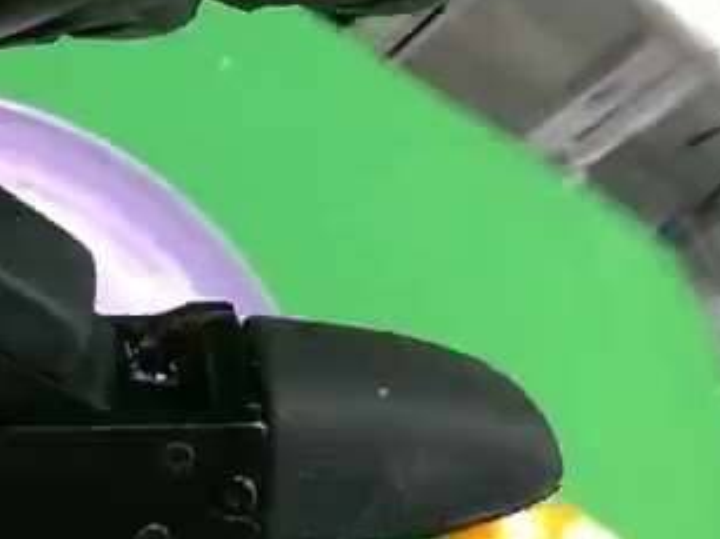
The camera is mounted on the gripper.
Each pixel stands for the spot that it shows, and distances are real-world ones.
What's the as-the-crow-flies distance from the point at (387, 210) to the point at (370, 243)?
0.035 m
distance camera the point at (252, 104)
0.440 m
At what distance from the camera does the point at (469, 217) appear?
0.530 m
Tell me the distance from the viewpoint to the point at (314, 220).
0.420 m
Estimate the distance from the camera to the point at (387, 210).
0.471 m
At what distance from the camera does the point at (260, 309) appear?
0.325 m
From the camera, how far is the point at (521, 366)?
0.474 m
